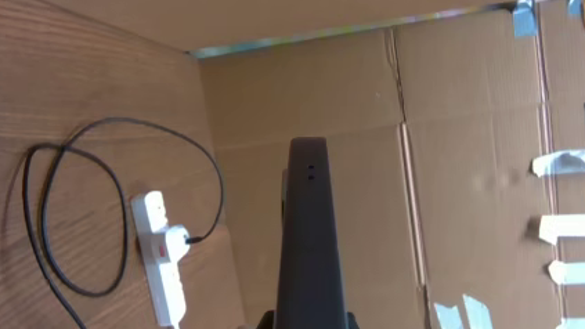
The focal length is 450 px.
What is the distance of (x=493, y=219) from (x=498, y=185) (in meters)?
0.076

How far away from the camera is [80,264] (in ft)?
1.776

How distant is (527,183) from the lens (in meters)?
0.958

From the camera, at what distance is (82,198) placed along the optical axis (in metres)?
0.564

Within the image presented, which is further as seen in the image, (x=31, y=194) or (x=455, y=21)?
(x=455, y=21)

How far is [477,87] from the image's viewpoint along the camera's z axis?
0.953 m

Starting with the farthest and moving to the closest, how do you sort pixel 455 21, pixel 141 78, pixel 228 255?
pixel 228 255
pixel 455 21
pixel 141 78

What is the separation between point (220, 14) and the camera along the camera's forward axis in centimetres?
72.3

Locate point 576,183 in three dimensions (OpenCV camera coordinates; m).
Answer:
(0.618, 0.040, 0.942)

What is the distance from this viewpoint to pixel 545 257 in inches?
38.21

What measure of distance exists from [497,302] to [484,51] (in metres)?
0.563

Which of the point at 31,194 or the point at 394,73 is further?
the point at 394,73

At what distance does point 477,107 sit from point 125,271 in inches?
30.06

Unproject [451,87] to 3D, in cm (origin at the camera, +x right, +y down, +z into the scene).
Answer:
(34.6, -16.7, 96.2)

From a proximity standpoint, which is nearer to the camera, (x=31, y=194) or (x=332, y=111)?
(x=31, y=194)

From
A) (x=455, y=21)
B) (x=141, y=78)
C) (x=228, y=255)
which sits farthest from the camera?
(x=228, y=255)

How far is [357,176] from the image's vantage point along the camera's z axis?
3.345ft

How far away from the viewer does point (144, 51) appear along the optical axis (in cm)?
79.1

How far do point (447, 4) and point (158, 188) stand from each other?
0.645 metres

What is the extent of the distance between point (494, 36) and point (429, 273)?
541 mm

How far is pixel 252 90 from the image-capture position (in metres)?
1.042

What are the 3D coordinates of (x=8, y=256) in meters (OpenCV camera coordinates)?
(-0.271, 0.088, 0.440)

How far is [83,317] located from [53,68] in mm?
295
